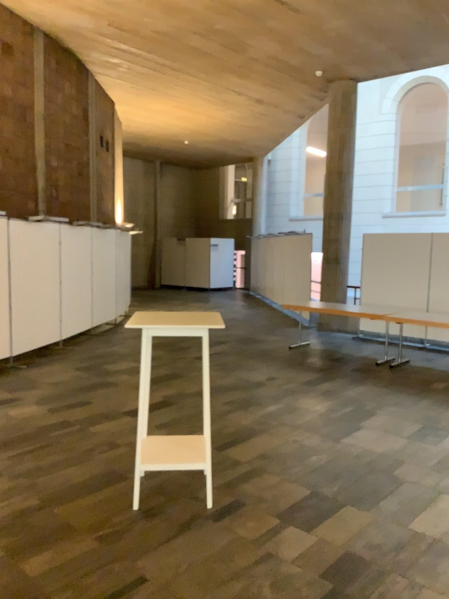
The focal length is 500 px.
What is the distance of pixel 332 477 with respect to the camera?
359cm

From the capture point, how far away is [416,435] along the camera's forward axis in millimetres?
4395

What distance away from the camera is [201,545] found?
2764 millimetres

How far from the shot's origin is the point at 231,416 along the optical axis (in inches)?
188

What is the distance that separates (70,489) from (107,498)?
11.9 inches

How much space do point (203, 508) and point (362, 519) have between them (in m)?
0.98

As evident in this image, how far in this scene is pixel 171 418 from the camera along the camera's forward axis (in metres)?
4.53

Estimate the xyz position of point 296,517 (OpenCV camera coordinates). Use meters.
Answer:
(0.45, 1.37, 3.06)

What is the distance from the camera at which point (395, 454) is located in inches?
158

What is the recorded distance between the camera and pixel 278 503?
10.6ft

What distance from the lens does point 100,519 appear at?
2992 mm

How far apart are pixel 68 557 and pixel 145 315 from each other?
1388 mm

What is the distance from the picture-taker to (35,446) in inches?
157

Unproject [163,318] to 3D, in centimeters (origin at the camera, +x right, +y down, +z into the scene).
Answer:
(-38, 16, 319)

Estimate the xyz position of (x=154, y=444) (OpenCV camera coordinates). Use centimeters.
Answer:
(-47, 102, 338)
